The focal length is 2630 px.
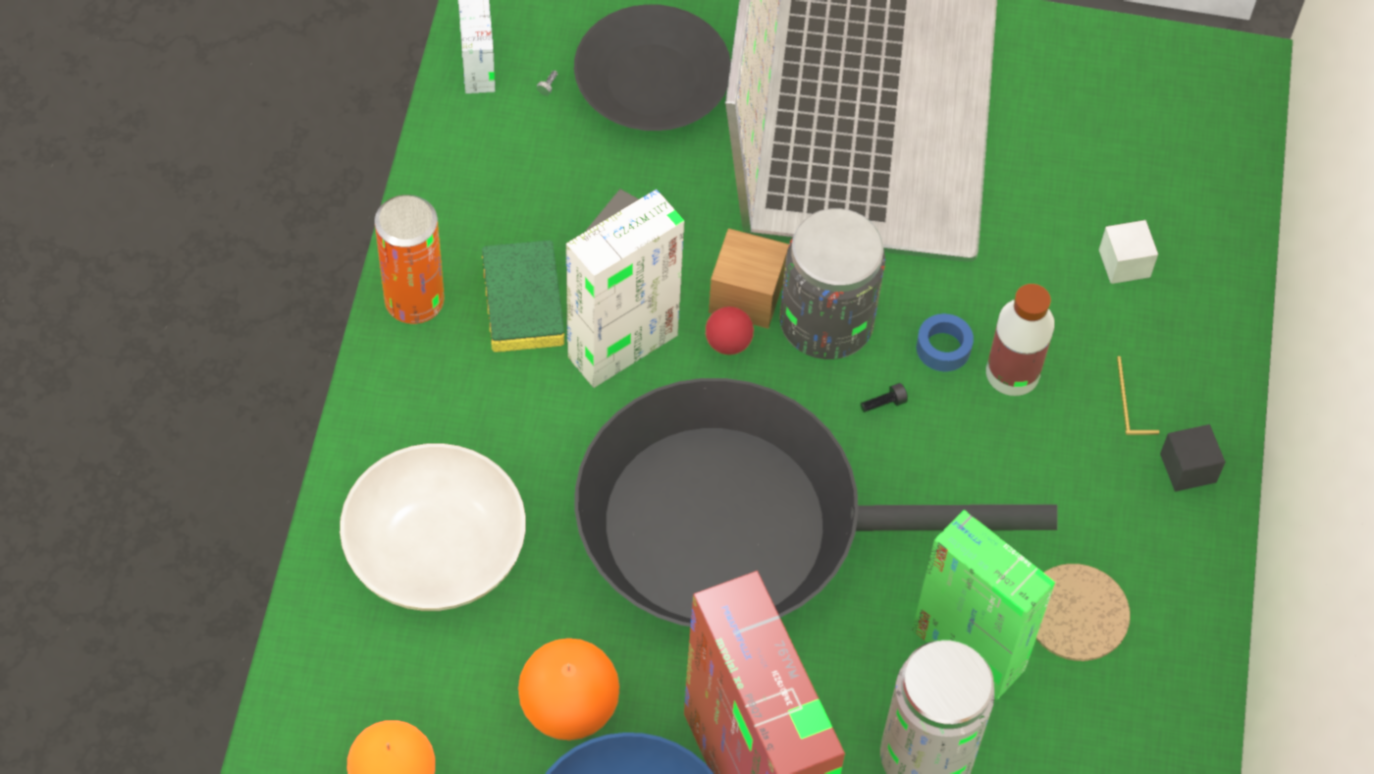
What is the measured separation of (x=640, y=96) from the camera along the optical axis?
8.130ft

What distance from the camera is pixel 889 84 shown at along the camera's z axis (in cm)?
248.3

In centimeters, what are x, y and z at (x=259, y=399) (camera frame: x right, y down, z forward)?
(-52.2, 1.5, 320.9)

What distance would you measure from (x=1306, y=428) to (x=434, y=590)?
73.1 cm

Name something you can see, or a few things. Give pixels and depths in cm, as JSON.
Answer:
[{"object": "box", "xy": [624, 288], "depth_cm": 221.5}, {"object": "bottle", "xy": [1021, 342], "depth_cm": 225.6}]

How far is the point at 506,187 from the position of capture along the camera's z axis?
7.960 feet

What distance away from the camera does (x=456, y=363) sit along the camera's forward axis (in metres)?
2.329

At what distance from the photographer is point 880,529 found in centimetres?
221.8

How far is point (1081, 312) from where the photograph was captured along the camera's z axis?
237.7 centimetres

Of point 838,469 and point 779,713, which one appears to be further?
point 838,469

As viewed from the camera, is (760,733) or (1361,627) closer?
(1361,627)

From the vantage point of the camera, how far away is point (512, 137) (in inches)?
96.65

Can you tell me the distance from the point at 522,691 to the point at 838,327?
1.423ft

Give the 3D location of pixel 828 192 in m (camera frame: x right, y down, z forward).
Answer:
(0.131, -0.179, 2.420)

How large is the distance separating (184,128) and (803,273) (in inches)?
55.29

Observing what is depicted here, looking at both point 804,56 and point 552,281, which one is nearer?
point 552,281

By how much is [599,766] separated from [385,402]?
1.311ft

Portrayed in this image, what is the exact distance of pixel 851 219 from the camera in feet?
7.442
